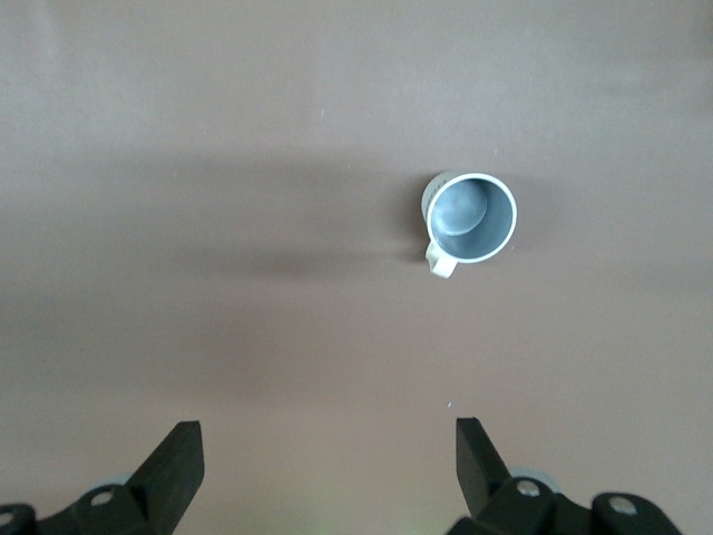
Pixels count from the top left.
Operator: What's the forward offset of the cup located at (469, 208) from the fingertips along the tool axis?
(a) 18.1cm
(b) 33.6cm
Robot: b
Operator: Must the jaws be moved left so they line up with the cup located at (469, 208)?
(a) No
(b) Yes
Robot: a
